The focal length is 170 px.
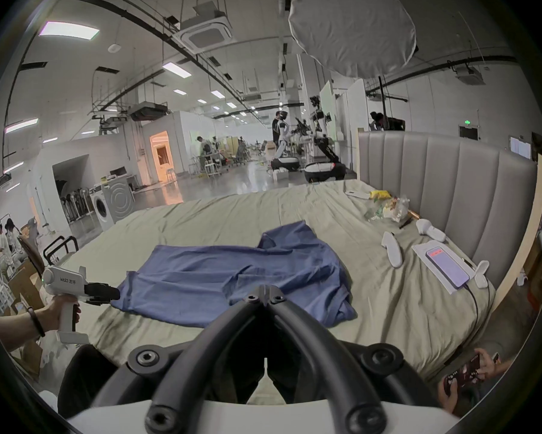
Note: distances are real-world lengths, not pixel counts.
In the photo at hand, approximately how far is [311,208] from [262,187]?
2575 mm

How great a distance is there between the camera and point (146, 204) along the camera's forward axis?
11.657 feet

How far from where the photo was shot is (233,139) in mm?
6651

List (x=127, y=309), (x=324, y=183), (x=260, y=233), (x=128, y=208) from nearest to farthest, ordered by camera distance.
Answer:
(x=127, y=309)
(x=260, y=233)
(x=324, y=183)
(x=128, y=208)

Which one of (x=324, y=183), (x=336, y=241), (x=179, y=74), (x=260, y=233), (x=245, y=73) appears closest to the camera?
(x=336, y=241)

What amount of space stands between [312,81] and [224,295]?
21.987ft

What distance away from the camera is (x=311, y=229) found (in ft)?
1.908

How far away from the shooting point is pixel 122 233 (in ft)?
2.621

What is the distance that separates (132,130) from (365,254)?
888.8 centimetres

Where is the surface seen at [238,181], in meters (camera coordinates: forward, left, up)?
(4.161, 0.805, 0.897)

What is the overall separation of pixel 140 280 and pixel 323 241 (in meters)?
0.623

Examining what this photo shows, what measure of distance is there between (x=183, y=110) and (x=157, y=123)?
1317 millimetres

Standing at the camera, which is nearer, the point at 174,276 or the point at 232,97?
the point at 174,276

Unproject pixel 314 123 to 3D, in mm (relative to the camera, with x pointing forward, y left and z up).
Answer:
(2470, -714, 1513)

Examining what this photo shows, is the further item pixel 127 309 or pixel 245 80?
pixel 245 80

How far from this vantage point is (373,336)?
0.230 m

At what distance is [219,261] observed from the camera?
0.502 metres

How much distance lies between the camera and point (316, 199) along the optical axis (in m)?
0.884

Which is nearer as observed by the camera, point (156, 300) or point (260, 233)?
point (156, 300)

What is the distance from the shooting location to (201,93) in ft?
19.920

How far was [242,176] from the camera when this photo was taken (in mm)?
4598

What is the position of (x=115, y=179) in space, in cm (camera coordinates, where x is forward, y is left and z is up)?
(193.7, 249.1, 60.3)

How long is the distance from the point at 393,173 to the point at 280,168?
10.890ft
